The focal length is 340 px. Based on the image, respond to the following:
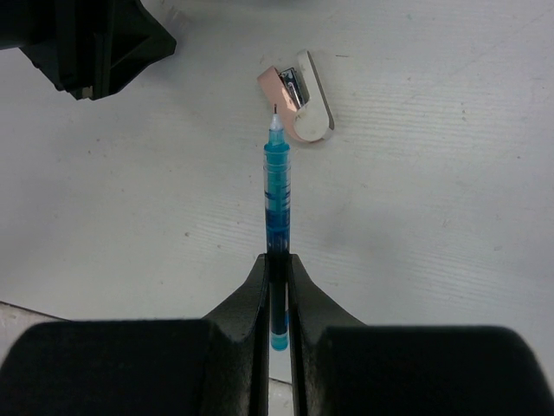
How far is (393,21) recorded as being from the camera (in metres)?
0.242

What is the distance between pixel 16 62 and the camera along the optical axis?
0.327m

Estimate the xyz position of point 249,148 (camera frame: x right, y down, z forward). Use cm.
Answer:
(-2.8, -5.3, 28.0)

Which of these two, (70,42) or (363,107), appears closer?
(70,42)

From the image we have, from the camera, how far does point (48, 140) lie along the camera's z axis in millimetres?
329

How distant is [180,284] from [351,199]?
0.562 ft

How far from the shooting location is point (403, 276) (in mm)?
262

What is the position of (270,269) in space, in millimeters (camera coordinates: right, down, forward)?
(-5, 22, 134)

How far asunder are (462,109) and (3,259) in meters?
0.463

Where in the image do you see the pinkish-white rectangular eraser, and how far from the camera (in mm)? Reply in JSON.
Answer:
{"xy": [299, 103], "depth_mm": 242}

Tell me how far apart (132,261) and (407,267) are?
0.246 m

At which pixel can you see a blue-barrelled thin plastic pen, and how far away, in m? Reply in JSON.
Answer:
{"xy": [277, 191], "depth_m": 0.119}

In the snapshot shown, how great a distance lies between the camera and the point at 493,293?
0.811 feet

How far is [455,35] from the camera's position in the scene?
0.234 m

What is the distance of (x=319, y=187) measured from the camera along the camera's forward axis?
26.9cm

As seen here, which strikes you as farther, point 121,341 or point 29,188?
point 29,188

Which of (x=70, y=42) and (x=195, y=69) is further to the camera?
(x=195, y=69)

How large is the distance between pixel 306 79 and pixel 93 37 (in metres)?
0.131

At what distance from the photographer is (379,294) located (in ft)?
0.878
